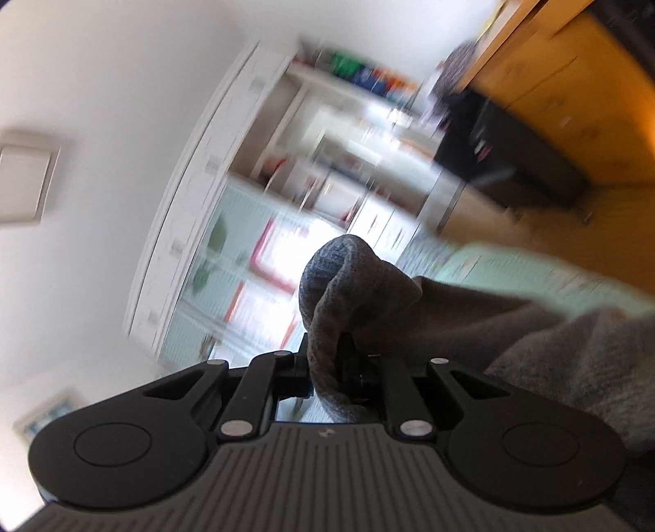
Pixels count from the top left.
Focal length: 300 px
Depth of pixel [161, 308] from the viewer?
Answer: 283 cm.
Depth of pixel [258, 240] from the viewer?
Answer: 265 cm.
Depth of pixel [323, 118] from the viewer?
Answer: 441 cm.
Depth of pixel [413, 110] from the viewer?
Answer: 222 cm.
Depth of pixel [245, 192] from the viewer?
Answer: 259 cm.
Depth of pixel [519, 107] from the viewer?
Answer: 76 cm.
